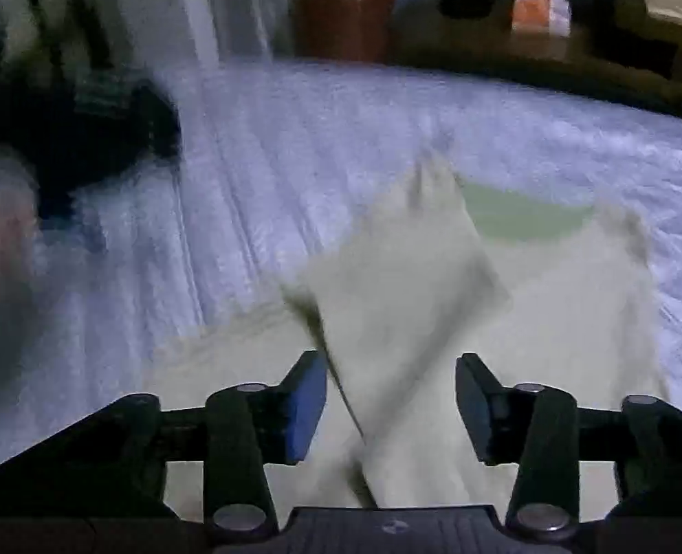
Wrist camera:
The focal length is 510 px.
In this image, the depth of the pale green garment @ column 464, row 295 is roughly 0.355 metres.
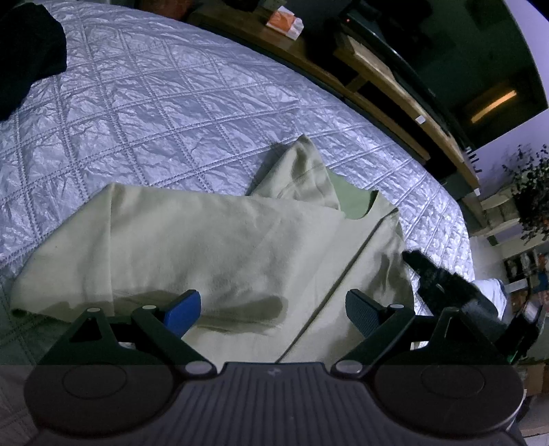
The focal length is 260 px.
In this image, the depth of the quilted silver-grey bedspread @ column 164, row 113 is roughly 0.226 metres.
